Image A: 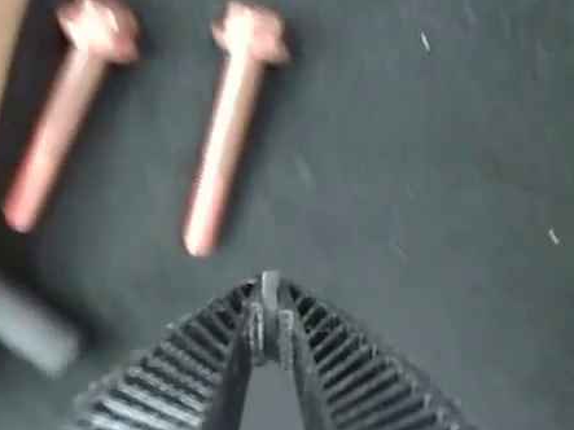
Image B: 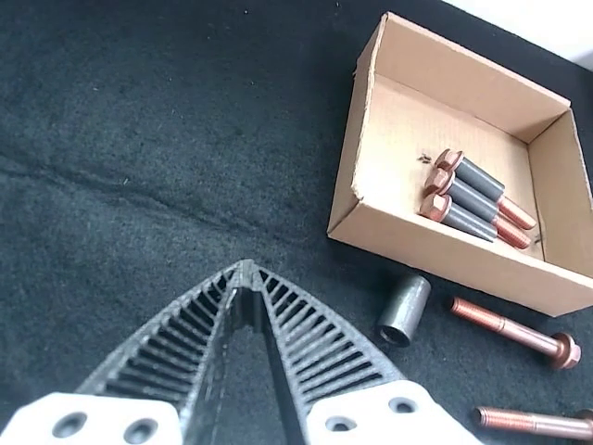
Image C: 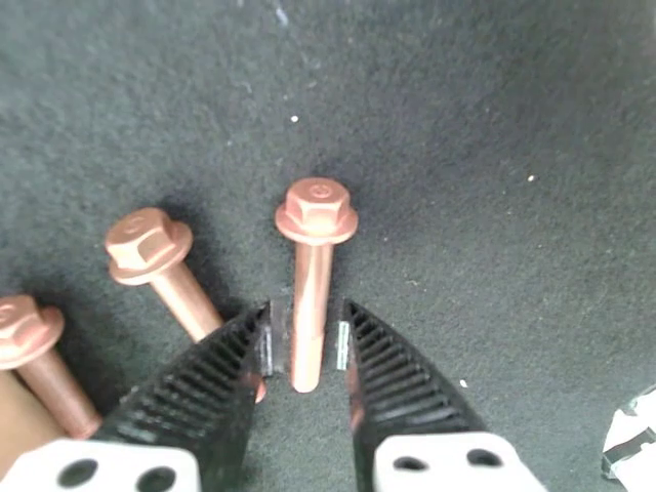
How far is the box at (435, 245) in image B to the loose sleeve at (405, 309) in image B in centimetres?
3.4cm
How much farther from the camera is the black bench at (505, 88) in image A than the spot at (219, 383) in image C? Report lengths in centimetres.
5.8cm
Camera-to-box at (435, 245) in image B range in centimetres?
20.6cm
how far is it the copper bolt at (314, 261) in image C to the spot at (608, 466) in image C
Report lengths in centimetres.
23.2cm
